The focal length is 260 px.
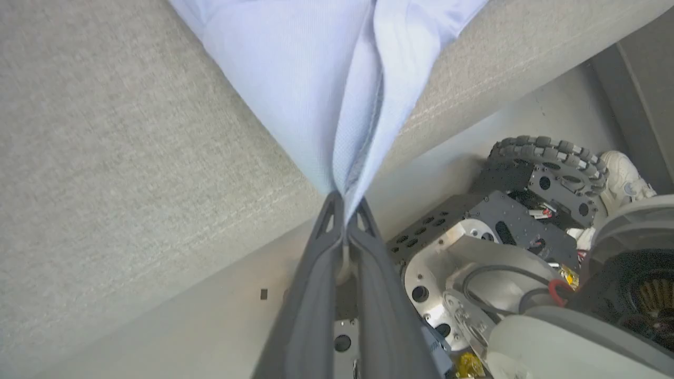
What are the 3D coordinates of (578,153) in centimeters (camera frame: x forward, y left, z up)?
(40.3, -39.4, 4.3)

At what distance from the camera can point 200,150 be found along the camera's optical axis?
154 mm

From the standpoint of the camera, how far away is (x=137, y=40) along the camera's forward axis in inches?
5.39

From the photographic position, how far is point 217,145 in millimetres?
157

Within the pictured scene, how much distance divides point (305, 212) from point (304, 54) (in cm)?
11.7

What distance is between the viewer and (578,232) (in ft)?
1.529

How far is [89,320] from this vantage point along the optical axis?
0.513 feet

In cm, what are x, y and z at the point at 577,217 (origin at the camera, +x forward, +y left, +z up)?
(41.3, -40.2, -6.3)

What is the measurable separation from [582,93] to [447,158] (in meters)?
0.479

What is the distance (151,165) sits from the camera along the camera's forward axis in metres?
0.148

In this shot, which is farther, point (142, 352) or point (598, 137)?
point (598, 137)

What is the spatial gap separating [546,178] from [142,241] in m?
0.544

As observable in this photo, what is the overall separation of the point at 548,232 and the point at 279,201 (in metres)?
0.502

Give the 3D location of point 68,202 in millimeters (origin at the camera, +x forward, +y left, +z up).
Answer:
(138, 151, -13)

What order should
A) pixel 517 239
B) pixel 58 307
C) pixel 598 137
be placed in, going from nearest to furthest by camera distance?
pixel 58 307 → pixel 517 239 → pixel 598 137

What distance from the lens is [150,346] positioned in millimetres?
447

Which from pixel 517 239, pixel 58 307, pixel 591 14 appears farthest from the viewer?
pixel 517 239

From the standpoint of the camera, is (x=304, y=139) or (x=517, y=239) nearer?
(x=304, y=139)

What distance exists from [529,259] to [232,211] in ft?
1.056

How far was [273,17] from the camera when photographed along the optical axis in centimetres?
13.0

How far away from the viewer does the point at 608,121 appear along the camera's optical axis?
0.707m

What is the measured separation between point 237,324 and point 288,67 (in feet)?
1.647

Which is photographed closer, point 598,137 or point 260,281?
point 260,281
